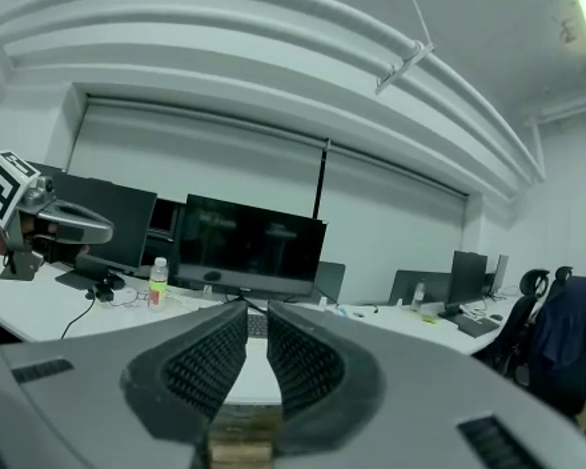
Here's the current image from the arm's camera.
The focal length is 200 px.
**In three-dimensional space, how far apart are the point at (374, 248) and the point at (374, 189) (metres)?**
~0.44 m.

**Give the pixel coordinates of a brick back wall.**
Not found.

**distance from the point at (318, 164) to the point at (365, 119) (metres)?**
~0.45 m.

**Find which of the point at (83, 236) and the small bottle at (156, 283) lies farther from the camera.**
The small bottle at (156, 283).

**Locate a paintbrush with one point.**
No paintbrush visible.

